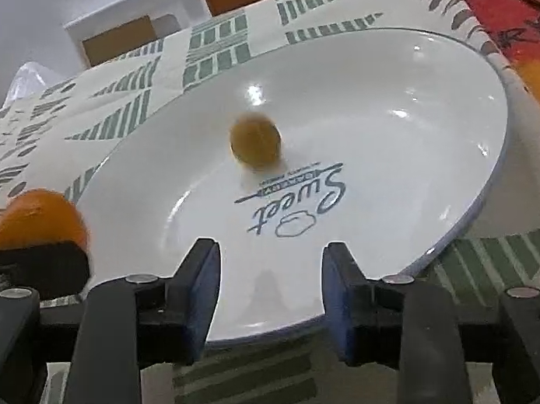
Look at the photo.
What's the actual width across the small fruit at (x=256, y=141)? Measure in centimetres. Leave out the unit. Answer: 2.6
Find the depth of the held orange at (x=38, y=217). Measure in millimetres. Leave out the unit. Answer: 198
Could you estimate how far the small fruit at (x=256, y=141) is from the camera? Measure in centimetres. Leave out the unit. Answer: 29.6
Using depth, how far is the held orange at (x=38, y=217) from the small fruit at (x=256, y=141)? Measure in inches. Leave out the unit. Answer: 5.0
